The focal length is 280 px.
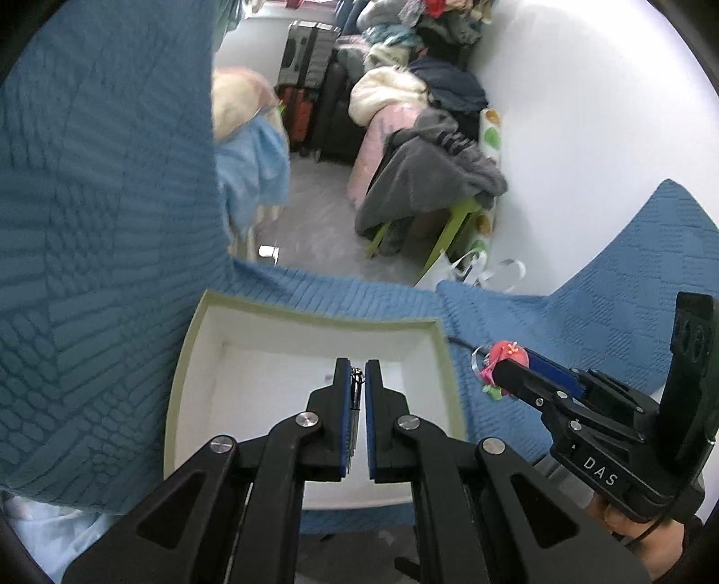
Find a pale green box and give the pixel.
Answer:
(308,320)

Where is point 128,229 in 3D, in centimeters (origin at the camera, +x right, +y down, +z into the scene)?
(-14.9, -4.4, 13.2)

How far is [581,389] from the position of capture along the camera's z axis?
12.8cm

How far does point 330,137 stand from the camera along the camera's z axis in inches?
53.89

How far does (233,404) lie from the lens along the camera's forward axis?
0.271 m

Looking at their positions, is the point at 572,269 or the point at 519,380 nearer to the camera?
the point at 519,380

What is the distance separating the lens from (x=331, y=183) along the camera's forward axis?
4.565 ft

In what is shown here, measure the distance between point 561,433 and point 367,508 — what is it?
0.770ft

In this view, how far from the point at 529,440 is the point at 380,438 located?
42.0 cm

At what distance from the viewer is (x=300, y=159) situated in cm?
148.8

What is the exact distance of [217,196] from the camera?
0.918 ft

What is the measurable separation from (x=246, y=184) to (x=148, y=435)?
40.3 centimetres

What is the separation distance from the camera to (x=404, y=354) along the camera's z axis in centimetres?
33.0

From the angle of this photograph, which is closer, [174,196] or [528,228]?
[174,196]

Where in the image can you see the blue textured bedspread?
(113, 270)

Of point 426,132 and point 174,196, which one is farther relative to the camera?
point 426,132

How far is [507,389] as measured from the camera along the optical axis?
141 millimetres

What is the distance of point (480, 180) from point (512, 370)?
0.714 m

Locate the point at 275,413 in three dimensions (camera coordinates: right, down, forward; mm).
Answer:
(-89, 131, 279)
